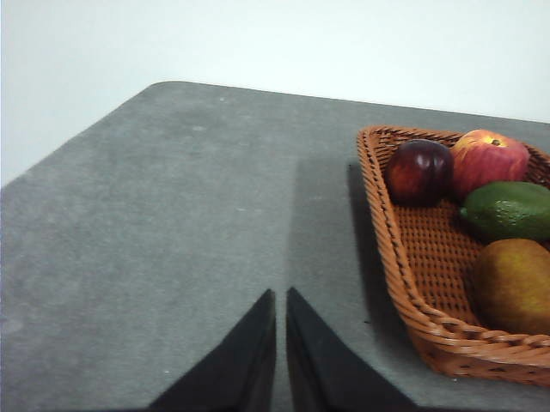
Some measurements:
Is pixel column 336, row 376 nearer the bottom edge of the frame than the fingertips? Yes
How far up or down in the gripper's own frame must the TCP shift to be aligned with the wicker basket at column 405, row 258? 4.1 cm down
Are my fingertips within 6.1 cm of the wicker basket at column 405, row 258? No
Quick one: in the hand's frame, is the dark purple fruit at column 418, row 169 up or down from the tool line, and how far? 2.3 cm down
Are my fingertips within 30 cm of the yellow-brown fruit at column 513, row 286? Yes
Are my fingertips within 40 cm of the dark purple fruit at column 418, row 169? Yes
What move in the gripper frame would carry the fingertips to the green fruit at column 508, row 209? 18.3 cm right, 4.3 cm down and 19.3 cm forward
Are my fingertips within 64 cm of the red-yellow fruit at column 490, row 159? Yes
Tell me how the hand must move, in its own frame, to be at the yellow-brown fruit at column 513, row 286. 14.6 cm right, 6.4 cm down and 11.1 cm forward
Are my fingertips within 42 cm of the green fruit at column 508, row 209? Yes
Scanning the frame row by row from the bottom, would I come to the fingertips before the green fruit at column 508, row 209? Yes
